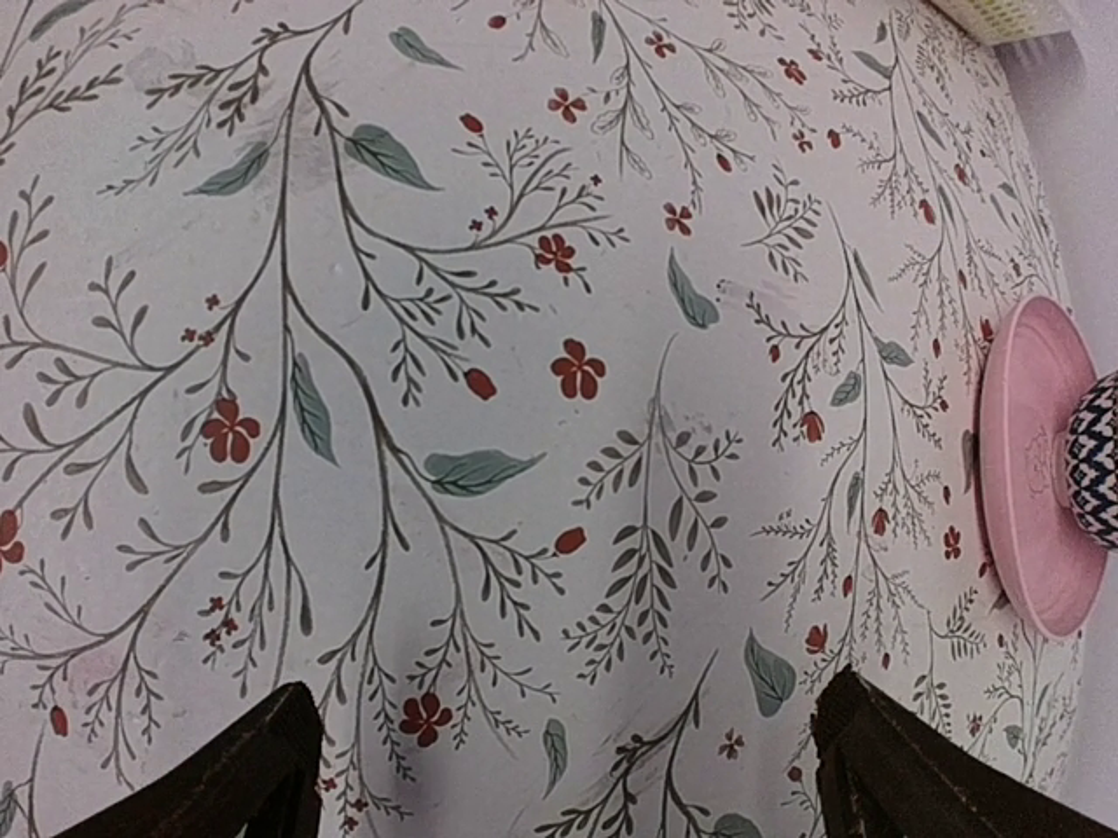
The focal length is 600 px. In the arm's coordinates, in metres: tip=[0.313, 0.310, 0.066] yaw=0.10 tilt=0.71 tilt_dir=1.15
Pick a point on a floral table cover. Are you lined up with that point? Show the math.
Floral table cover: at (495, 365)
Going straight down, the gripper lands at: (481, 651)
Offset right in the picture ≈ 0.006 m
Offset up in the picture ≈ 0.076 m
Picture right, in the arm's axes = (cos(yaw), sin(yaw)) = (cos(0.10), sin(0.10)) = (0.995, 0.100)
Picture up, in the arm's axes = (-sin(yaw), cos(yaw)) = (-0.100, 0.995)
Move = offset right × picture right + offset up × picture up = 0.006 × (0.995, 0.100) + 0.076 × (-0.100, 0.995) = (-0.002, 0.076) m
New position = tip + move = (0.313, 0.310) + (-0.002, 0.076) = (0.311, 0.386) m
Length of the move = √((-0.002)² + 0.076²) = 0.076 m
Lined up (within 0.02 m)? 0.076 ≥ 0.02, so no
